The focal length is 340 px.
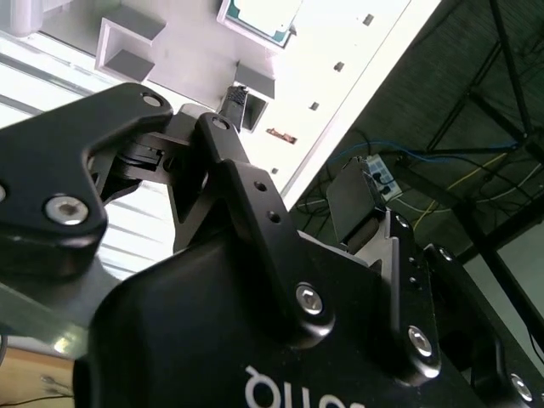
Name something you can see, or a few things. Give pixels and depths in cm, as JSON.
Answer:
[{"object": "cpu", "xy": [259, 17], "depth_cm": 23.9}]

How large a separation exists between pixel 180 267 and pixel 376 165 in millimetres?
1327

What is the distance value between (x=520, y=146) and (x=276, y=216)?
1.03 metres

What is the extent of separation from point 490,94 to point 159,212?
3.952ft

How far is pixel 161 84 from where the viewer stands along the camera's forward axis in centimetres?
28.6

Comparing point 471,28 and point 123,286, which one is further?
point 471,28

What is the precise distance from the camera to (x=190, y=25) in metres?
0.25

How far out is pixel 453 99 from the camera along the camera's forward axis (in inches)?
44.97

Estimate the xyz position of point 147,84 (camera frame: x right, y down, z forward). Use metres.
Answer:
(-0.106, -0.102, 0.290)

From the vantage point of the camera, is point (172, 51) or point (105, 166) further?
point (172, 51)

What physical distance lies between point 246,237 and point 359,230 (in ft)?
0.22

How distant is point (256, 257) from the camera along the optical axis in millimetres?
75

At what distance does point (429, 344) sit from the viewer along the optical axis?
77 mm

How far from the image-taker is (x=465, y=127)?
1.21 m

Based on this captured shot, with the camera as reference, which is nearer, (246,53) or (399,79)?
(246,53)

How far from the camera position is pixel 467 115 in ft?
3.86

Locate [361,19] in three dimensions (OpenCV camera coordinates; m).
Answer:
(0.071, -0.142, 0.259)

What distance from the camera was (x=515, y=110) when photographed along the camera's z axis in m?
1.17
